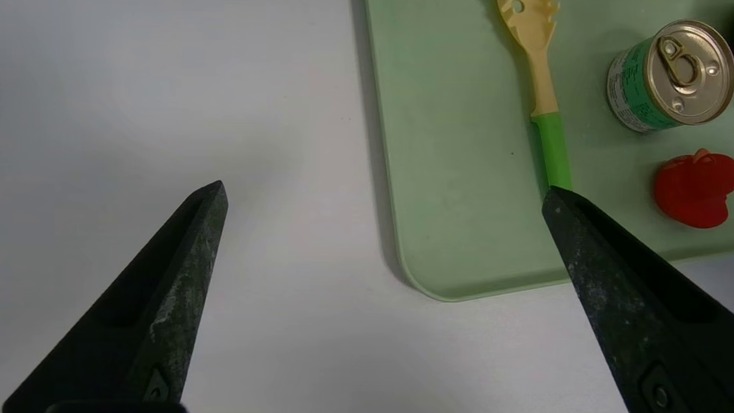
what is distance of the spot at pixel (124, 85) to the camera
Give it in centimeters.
23.3 centimeters
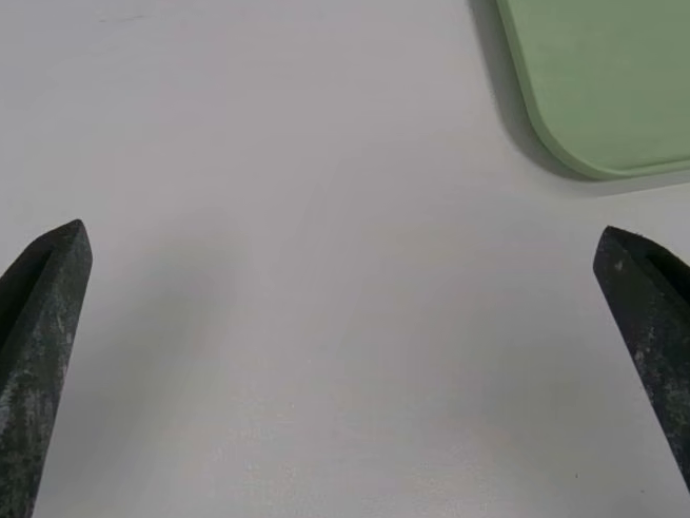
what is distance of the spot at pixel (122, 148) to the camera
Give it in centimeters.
24.0 centimeters
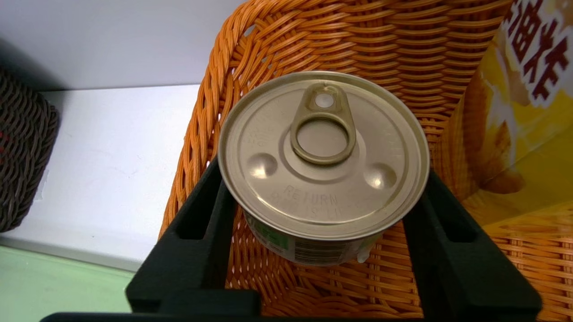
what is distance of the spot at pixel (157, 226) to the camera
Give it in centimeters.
23.3 centimeters
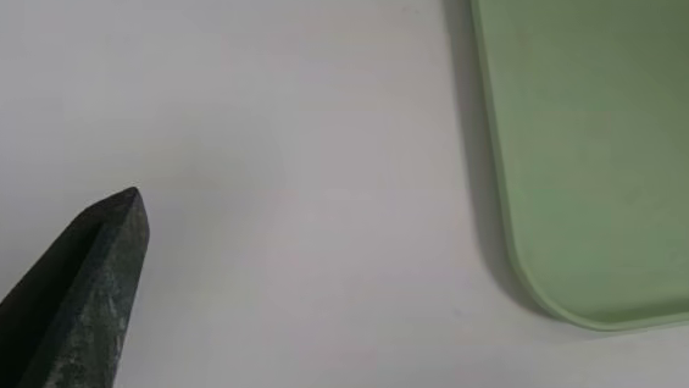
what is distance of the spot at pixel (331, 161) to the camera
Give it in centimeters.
26.3 centimeters
